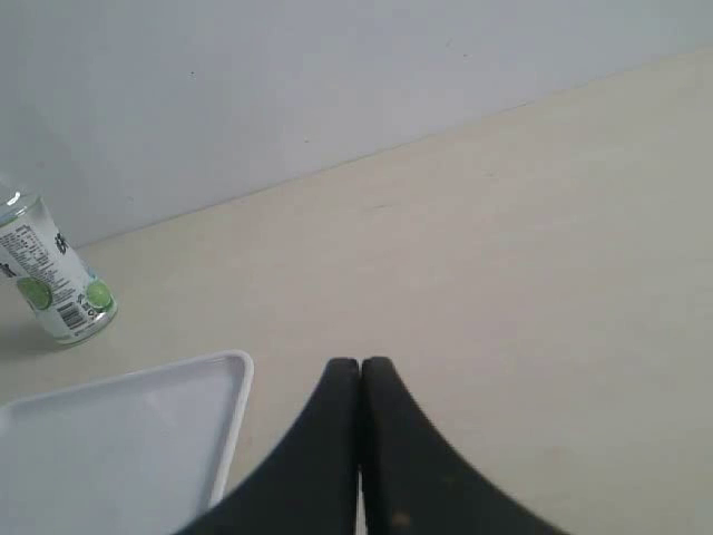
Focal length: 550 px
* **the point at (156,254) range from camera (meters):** 0.64
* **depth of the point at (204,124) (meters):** 0.65
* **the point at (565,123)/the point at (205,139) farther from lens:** point at (205,139)
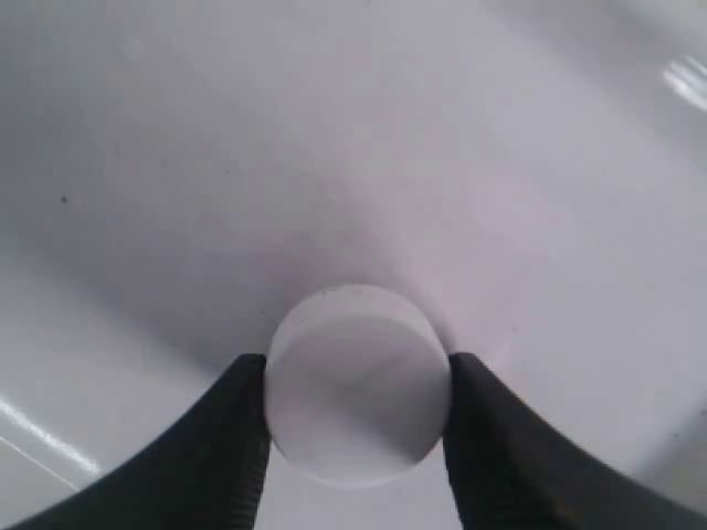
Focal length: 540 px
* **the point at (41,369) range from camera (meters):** 0.14
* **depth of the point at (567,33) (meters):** 0.11
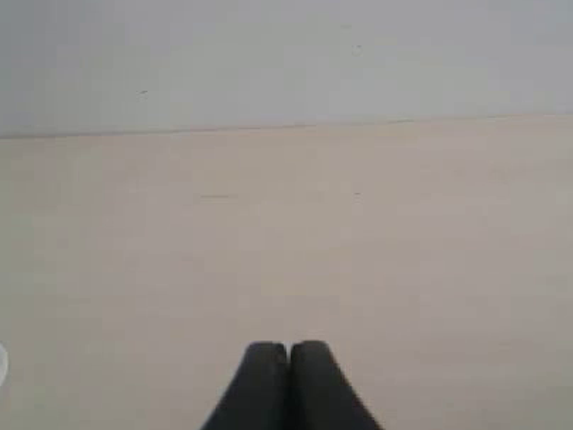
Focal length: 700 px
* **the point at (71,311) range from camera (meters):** 0.45
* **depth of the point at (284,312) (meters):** 0.44
